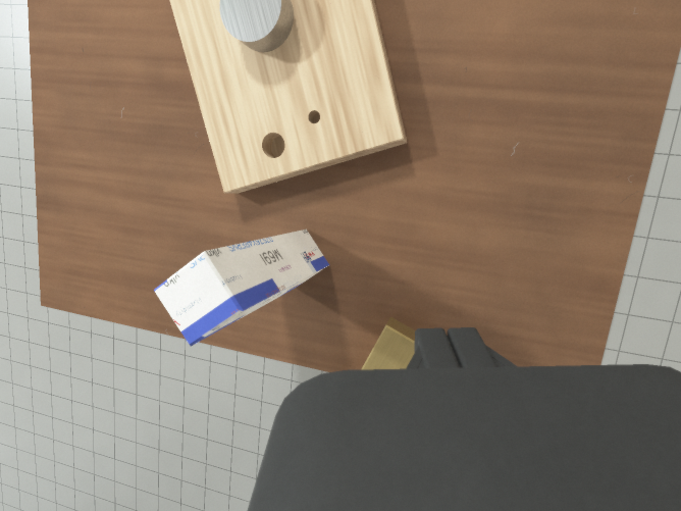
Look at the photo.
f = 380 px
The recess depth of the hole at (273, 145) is 1 centimeter.
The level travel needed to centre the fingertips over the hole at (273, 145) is 12 centimeters.
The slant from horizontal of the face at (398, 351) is 0°.
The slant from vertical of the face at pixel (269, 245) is 0°.
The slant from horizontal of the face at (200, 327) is 0°.
